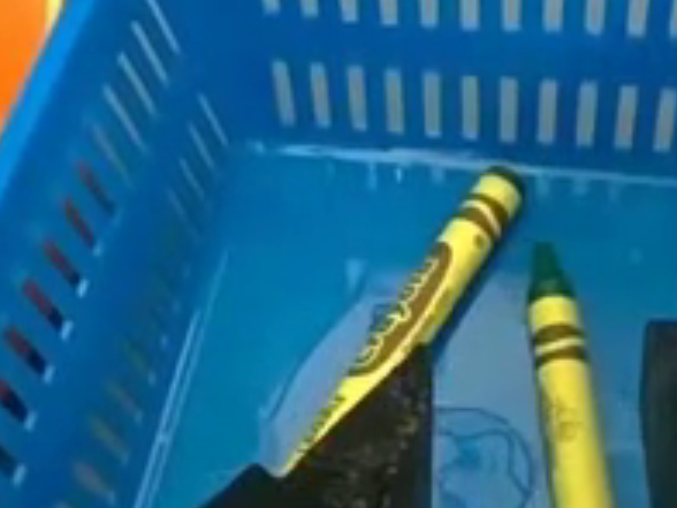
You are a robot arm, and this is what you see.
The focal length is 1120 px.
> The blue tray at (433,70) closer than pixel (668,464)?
no
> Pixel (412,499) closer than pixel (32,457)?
yes
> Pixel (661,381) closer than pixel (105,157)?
yes
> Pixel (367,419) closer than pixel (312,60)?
yes
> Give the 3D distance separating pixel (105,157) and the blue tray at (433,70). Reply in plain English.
I'd say 6.2 centimetres.
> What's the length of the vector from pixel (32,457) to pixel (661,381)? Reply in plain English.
Straight line: 9.3 centimetres.
